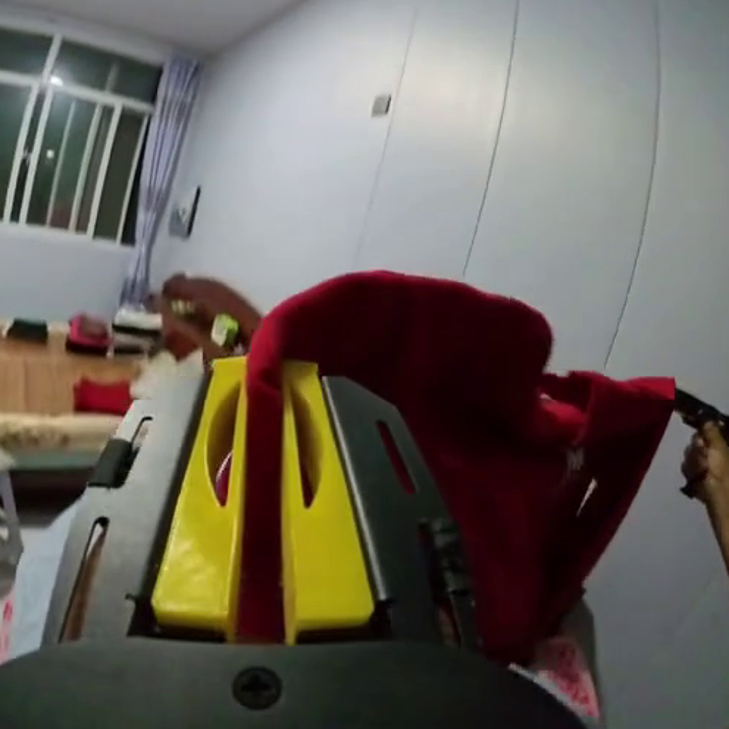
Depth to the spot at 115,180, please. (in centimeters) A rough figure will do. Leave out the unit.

339

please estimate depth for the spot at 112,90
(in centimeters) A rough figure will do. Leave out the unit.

306

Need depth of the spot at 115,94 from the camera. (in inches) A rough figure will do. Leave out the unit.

122

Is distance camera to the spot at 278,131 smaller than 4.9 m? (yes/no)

yes

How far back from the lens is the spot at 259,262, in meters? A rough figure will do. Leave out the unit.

2.52

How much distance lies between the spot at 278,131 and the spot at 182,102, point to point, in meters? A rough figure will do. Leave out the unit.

1.93

